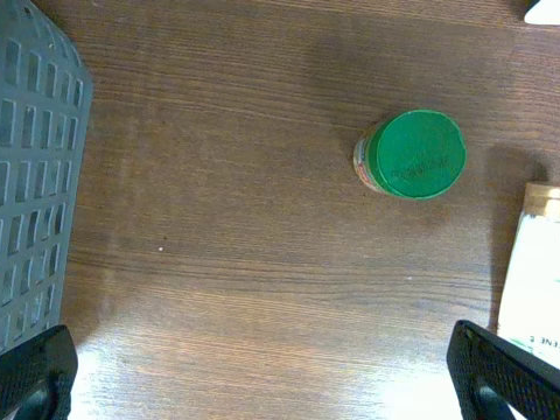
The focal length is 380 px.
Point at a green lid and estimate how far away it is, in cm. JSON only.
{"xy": [418, 149], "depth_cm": 27.7}
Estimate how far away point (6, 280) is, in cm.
26.7
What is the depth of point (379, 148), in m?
0.278
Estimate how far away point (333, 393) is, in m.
0.385
